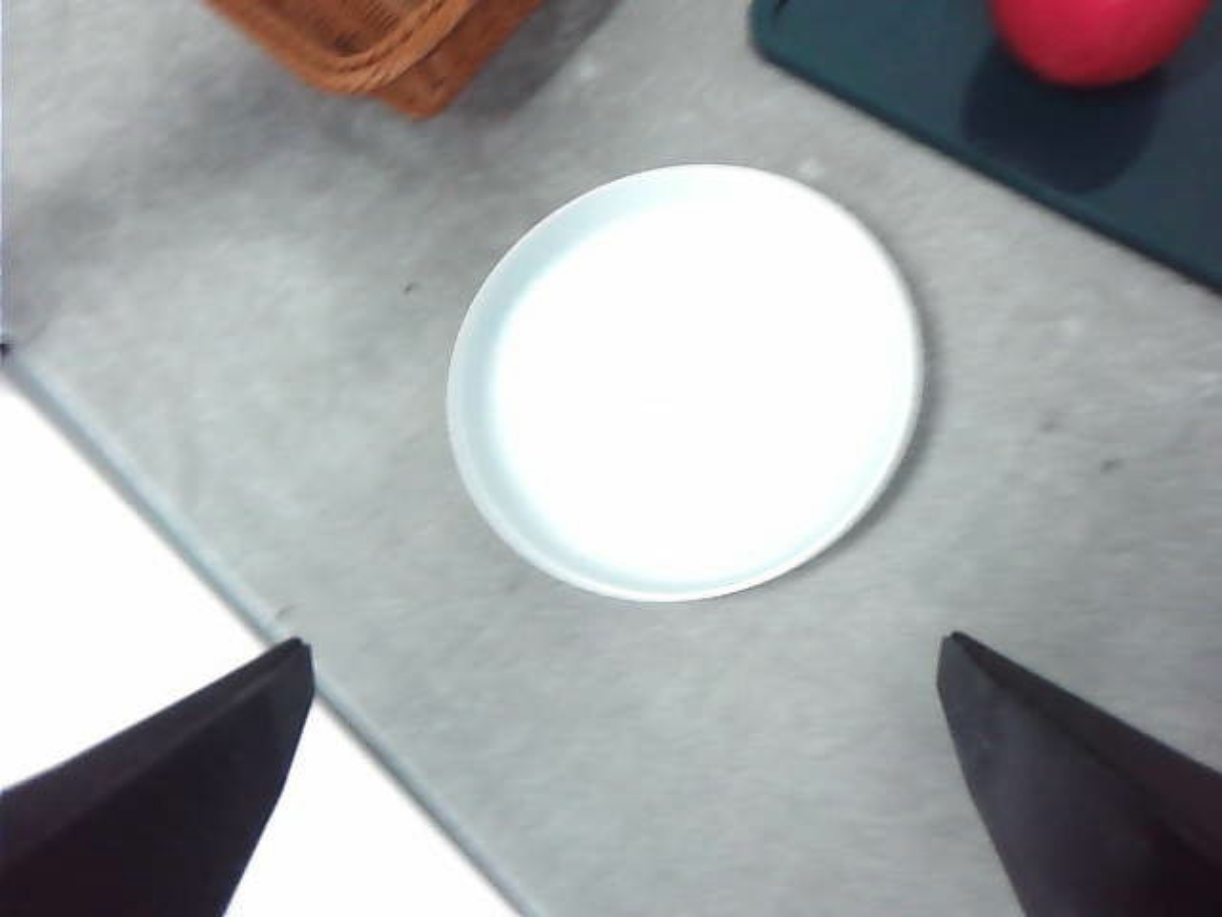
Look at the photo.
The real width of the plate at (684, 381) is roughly 19 centimeters.
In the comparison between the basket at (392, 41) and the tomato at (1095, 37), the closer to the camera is the tomato.
